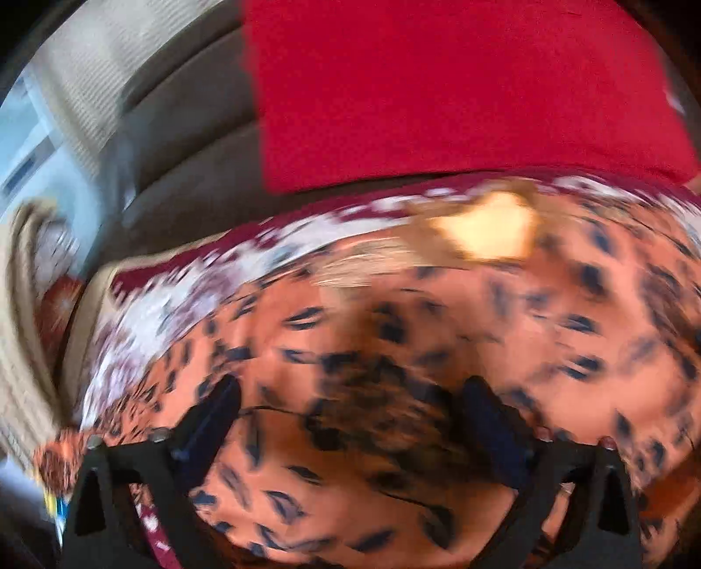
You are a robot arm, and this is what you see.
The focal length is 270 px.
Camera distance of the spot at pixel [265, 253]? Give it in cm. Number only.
25.8
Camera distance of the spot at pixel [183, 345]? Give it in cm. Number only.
21.0
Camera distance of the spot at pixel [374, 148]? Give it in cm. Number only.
28.4
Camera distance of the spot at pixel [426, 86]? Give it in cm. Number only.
24.0
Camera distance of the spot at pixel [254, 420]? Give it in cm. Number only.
14.4
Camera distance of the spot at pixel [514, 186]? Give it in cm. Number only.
19.3
